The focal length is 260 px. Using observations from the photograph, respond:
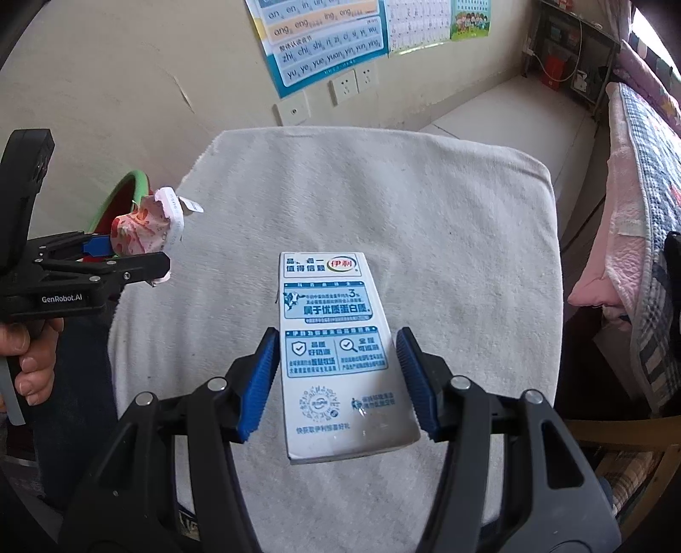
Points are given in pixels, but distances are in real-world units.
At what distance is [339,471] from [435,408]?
0.167 m

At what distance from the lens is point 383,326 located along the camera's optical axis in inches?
4.70

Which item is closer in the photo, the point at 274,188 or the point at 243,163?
the point at 274,188

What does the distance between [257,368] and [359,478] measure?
6.61 inches

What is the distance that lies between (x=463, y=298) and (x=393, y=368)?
148 millimetres

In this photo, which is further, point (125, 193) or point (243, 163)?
point (125, 193)

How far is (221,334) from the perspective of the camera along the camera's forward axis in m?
0.241

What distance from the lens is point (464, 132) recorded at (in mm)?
935

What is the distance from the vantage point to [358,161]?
0.310 m

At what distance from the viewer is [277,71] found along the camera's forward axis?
1.539 feet

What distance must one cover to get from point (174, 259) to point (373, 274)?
251 millimetres

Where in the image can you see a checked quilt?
(647, 169)

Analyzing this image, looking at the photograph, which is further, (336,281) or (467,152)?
(467,152)

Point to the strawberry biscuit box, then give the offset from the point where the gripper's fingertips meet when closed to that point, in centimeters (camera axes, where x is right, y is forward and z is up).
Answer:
[144,229], offset (-14.5, 2.5, 6.4)

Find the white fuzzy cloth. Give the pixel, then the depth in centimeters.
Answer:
(447,221), 25.6 centimeters

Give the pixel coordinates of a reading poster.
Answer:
(323, 38)

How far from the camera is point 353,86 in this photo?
63.5 centimetres

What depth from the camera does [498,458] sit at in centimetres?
14.9

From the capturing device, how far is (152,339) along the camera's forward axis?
24.9cm

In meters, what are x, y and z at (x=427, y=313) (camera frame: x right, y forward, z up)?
(0.079, 0.220, -0.041)

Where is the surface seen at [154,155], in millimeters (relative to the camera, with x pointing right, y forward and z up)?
(-391, 418, 235)
